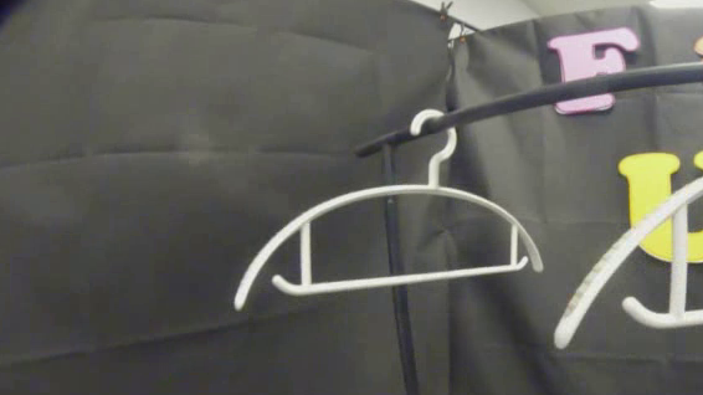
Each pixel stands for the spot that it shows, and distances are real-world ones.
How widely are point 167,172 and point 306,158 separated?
1.162 feet

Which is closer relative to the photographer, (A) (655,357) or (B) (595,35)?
(A) (655,357)

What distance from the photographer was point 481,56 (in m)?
1.300

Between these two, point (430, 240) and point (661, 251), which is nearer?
point (661, 251)

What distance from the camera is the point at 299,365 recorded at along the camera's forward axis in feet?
2.904

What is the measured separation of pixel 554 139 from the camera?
1017 mm

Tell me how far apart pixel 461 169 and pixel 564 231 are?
1.309 ft

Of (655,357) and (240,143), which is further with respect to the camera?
(240,143)

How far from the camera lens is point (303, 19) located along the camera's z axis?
109.8 cm

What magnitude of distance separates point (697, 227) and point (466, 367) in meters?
0.781

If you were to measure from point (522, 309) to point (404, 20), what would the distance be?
1.170 meters

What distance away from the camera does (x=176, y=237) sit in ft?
2.681

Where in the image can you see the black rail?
(687, 73)

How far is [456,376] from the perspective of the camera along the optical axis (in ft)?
3.405

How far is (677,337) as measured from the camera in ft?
1.845

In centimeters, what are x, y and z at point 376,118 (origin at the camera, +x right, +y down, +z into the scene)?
(6.2, -26.3, 115.8)

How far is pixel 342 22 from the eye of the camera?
1169 mm

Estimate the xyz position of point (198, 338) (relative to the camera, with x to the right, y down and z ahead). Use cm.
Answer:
(-35.9, 31.4, 78.7)
